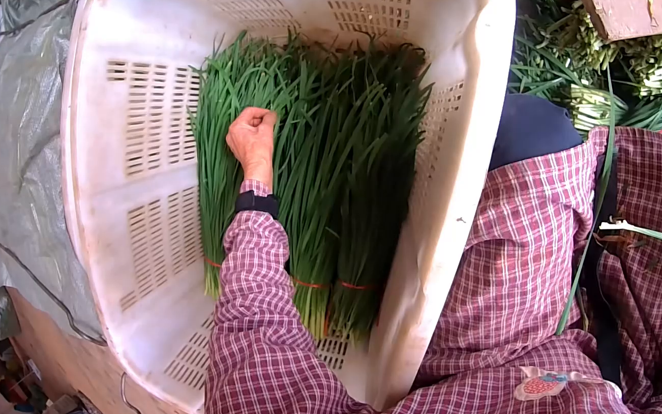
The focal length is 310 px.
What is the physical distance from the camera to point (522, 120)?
192 millimetres

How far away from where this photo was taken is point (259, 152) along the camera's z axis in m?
0.430

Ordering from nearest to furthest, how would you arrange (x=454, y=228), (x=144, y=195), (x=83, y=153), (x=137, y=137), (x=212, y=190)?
(x=454, y=228), (x=83, y=153), (x=137, y=137), (x=144, y=195), (x=212, y=190)

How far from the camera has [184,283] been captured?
0.601 m

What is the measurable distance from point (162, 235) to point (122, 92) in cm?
27.4

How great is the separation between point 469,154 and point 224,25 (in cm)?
51.3

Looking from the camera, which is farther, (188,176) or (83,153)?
(188,176)

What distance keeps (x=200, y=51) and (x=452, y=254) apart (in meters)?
0.520

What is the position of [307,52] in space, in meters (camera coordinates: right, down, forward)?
(-0.046, -0.286, 0.528)

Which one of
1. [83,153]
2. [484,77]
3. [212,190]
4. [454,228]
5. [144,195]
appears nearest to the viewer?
[484,77]

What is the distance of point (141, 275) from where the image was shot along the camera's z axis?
0.476 metres

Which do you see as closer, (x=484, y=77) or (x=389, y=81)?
(x=484, y=77)

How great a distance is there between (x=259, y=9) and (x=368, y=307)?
0.559 meters

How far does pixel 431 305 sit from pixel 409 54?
43.2 centimetres

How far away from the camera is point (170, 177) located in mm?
517

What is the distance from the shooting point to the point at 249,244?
375 millimetres

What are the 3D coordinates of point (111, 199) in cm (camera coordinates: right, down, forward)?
(-32.4, -0.7, 37.6)

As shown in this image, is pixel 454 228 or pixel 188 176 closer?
pixel 454 228

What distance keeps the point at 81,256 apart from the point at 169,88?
30.8cm

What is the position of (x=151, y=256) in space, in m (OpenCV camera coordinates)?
(-0.327, 0.091, 0.495)

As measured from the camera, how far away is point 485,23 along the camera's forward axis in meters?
0.179

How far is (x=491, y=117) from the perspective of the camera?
0.200 meters

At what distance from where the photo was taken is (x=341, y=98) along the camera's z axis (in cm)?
48.0
